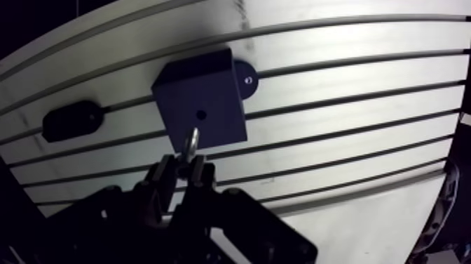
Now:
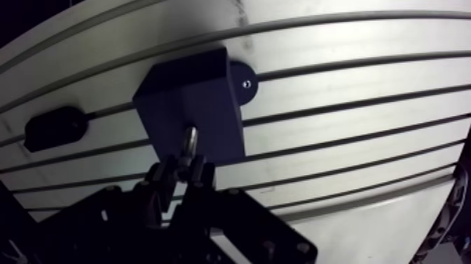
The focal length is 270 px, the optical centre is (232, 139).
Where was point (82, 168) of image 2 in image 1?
[94, 160]
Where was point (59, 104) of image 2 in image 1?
[77, 98]
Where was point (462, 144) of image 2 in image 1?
[451, 139]
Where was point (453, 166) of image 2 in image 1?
[444, 161]
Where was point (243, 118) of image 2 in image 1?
[245, 111]
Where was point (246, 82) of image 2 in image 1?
[248, 79]
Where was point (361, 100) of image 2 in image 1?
[351, 96]
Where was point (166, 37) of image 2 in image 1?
[178, 39]
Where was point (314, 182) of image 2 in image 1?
[310, 174]
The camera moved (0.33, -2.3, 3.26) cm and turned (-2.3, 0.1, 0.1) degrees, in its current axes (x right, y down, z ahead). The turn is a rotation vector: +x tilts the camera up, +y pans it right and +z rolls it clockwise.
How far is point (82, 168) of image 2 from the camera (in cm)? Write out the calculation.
In image 1: (94, 160)
Lens distortion: too large to triangulate
Estimated depth ≈ 33.0 cm
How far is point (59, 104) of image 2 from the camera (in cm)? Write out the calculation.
In image 1: (77, 98)
Lens distortion: too large to triangulate
Estimated depth ≈ 27.0 cm
